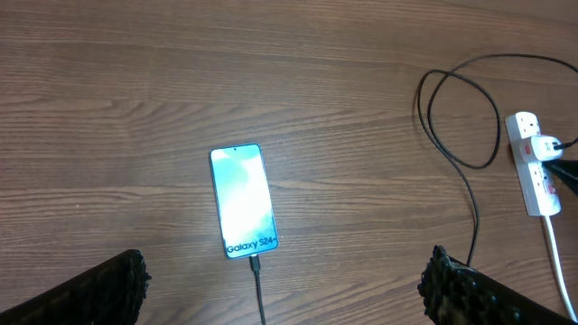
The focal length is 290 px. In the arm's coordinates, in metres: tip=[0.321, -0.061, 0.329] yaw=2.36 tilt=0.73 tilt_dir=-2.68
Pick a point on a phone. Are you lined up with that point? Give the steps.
Phone: pixel (237, 166)
Going straight down, the gripper lands at: (220, 239)
Gap right in the picture ≈ 0.018 m
Gap up in the picture ≈ 0.104 m
Picture right, in the arm's axes = (cos(yaw), sin(yaw)) = (cos(2.36), sin(2.36)) = (-0.710, 0.704)
Picture up, in the arm's axes = (-sin(yaw), cos(yaw)) = (-0.704, -0.710)
Move = gap right × picture right + gap up × picture up = 0.018 × (-0.710, 0.704) + 0.104 × (-0.704, -0.710) = (-0.086, -0.061) m
Target = tip + move = (0.321, -0.061) + (-0.086, -0.061) = (0.235, -0.122) m
Distance to move = √((-0.086)² + (-0.061)²) = 0.105 m
Lined up (within 0.02 m)? 0.105 ≥ 0.02, so no
